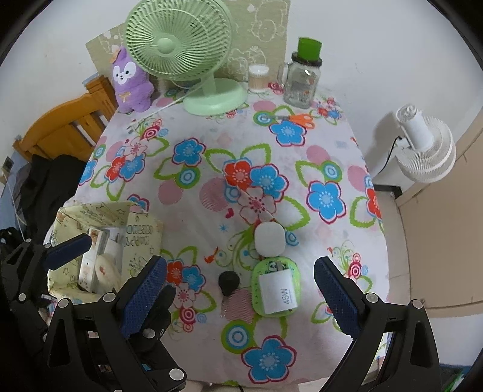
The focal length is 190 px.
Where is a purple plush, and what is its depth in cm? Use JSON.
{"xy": [130, 81], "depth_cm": 35.7}
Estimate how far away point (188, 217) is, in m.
0.310
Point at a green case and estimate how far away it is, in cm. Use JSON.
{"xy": [256, 296], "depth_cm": 25.1}
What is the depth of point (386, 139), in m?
0.629
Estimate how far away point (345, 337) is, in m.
0.214
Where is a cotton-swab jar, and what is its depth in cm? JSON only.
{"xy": [258, 78], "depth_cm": 40.3}
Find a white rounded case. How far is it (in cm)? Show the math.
Pixel: (269, 240)
Edge pixels: (269, 221), (270, 257)
Apparent size = √((270 − 269)² + (257 − 221)²) = 36 px
Real size ≈ 5.5 cm
Distance = focal length × real size ÷ apparent size = 190 × 5.5 ÷ 36 = 29.0 cm
